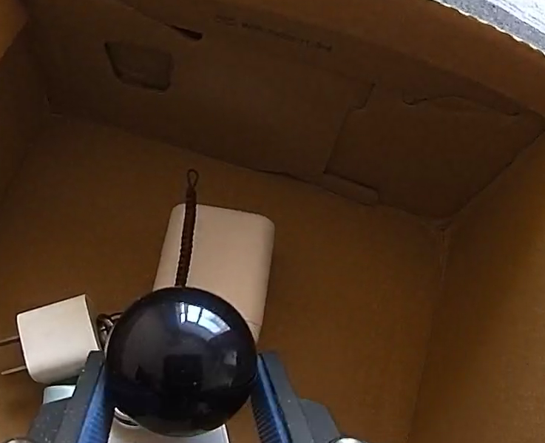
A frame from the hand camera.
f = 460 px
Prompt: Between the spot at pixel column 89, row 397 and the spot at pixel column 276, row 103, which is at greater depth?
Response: the spot at pixel column 276, row 103

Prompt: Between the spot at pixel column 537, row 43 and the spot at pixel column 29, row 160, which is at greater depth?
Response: the spot at pixel column 537, row 43

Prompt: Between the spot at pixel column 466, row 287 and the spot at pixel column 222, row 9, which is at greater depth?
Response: the spot at pixel column 466, row 287

